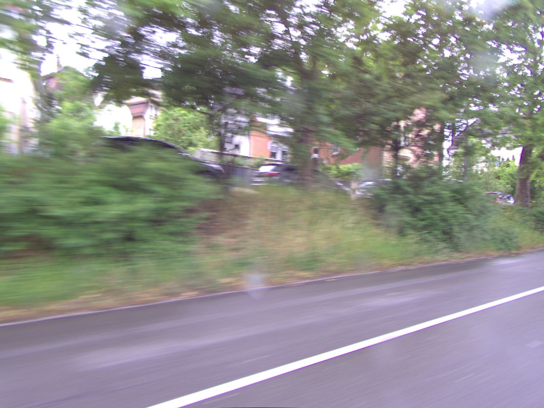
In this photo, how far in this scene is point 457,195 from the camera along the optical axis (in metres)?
12.0

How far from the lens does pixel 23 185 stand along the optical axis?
5738 mm

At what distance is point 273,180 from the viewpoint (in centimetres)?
1096

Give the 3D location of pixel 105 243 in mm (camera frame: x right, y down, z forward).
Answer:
(-3202, 741, 6351)

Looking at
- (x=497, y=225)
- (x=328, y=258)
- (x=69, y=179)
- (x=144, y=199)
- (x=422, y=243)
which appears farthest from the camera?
(x=497, y=225)

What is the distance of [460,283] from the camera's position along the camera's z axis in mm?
7019

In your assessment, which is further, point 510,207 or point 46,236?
point 510,207

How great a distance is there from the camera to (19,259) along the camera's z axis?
18.1 feet

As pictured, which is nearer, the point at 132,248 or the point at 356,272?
the point at 132,248

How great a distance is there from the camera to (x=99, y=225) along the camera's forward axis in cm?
592

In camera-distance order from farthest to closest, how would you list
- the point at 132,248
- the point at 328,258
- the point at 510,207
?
1. the point at 510,207
2. the point at 328,258
3. the point at 132,248

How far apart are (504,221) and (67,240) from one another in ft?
52.8

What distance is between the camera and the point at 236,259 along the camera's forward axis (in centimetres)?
724

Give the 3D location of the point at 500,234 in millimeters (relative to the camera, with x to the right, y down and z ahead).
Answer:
(9241, 1197, 13820)

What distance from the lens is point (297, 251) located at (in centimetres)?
817

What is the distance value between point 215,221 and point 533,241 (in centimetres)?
1450

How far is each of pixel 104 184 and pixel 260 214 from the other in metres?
4.44

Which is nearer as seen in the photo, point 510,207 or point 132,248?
point 132,248

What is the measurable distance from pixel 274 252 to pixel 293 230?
47.7 inches

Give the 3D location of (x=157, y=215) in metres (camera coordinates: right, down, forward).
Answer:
(-2.39, 0.23, 6.89)

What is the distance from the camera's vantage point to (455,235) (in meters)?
11.9

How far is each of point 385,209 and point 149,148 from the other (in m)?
7.75

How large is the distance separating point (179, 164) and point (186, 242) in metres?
1.73
